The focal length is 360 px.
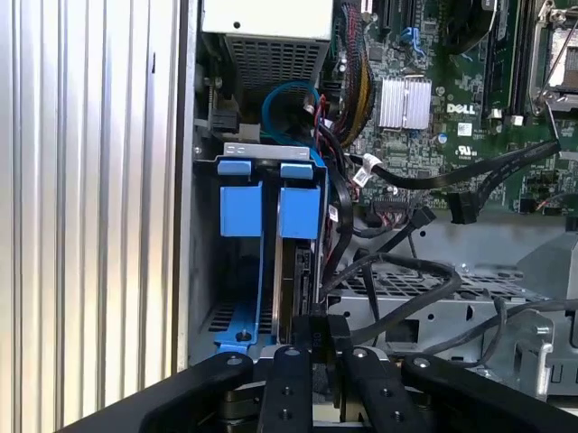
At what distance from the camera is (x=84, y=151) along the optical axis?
0.327 metres

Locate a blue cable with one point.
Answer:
[292, 83]

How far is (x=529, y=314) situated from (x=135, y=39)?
0.377 m

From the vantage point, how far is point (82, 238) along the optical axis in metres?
0.333

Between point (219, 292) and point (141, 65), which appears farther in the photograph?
point (141, 65)

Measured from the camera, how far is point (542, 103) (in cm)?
31.8

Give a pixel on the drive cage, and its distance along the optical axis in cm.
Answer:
(271, 154), 18.3 cm

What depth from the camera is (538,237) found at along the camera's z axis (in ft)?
1.141

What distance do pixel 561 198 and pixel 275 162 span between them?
0.980ft

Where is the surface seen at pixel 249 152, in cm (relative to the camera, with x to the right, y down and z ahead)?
(-2.0, -3.5, 18.2)

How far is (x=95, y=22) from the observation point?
319mm

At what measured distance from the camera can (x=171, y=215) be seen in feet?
1.104

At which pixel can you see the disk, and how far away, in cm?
(292,281), 19.4 cm

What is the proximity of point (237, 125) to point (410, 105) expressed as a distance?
0.181m

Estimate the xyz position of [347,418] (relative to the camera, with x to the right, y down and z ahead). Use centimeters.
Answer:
(1.7, 5.8, 10.4)

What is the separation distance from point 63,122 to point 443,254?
37.8cm

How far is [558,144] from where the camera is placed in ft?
0.627

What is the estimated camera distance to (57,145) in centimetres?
32.5

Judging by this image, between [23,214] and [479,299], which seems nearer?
[479,299]

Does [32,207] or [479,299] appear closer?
[479,299]
